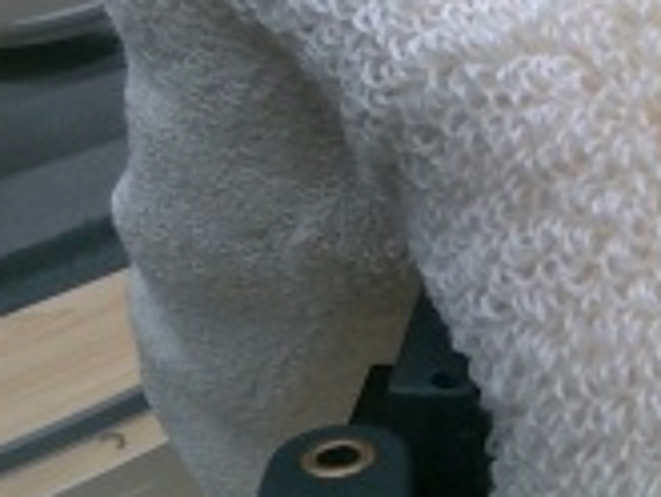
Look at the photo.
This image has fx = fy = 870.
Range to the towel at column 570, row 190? 2.6 inches.
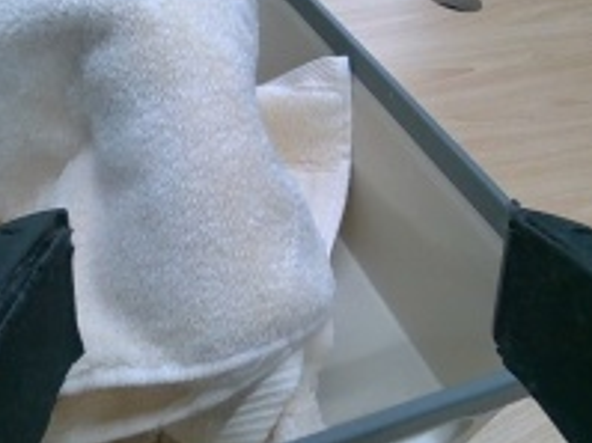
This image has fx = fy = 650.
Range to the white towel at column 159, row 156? 7.3 inches.
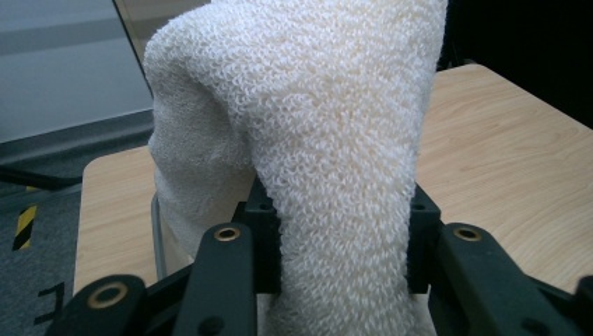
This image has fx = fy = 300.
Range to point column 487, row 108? 21.9 inches.
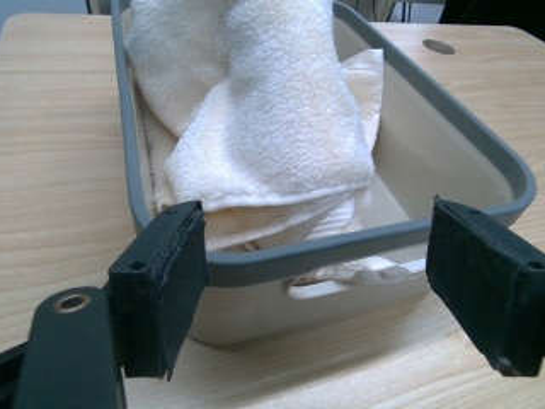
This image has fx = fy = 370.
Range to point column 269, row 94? 6.7 inches.
